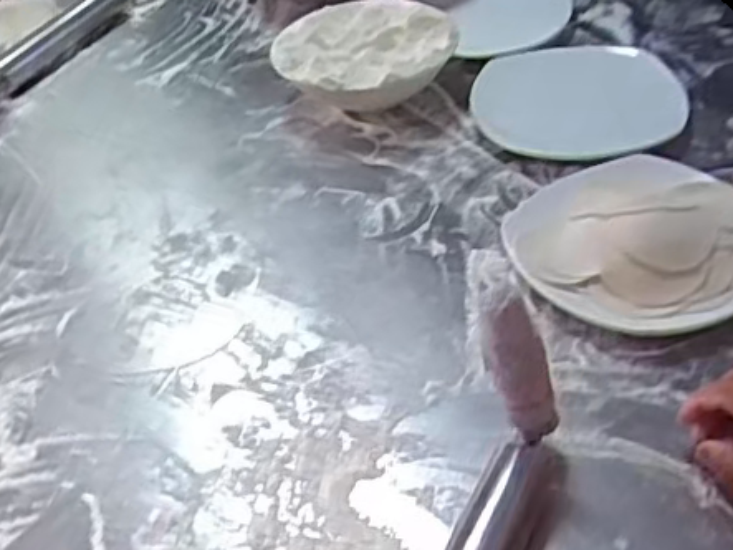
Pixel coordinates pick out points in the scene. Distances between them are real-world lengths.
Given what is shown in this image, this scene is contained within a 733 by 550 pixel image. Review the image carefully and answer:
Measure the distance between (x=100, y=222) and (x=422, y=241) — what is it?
0.941ft

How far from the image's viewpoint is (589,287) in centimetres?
63.5

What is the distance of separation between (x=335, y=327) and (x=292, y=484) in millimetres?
132

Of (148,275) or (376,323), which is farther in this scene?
(148,275)

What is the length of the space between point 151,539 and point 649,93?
1.838 feet

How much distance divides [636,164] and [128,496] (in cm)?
43.0

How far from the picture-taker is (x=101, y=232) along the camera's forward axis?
0.798 m

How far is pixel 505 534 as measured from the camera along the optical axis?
494mm

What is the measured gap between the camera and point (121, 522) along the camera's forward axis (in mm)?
569

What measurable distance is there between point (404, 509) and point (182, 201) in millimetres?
375

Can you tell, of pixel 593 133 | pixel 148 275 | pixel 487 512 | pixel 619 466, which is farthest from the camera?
pixel 593 133

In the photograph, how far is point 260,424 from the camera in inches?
24.14

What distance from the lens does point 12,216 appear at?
32.85 inches

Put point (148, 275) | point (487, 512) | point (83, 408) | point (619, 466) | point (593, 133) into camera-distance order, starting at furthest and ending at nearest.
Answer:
1. point (593, 133)
2. point (148, 275)
3. point (83, 408)
4. point (619, 466)
5. point (487, 512)

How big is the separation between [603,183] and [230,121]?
0.383 m

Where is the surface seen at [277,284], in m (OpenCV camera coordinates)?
(-0.068, 0.007, 0.712)

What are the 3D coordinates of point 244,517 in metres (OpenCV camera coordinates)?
(-0.074, 0.146, 0.562)

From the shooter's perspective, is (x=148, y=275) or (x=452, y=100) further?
(x=452, y=100)

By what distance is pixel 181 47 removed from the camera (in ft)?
3.383

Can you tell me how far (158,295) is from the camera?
28.56 inches

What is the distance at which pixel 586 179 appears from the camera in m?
0.700

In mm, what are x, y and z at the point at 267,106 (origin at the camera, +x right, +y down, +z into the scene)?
(-95, -160, 893)
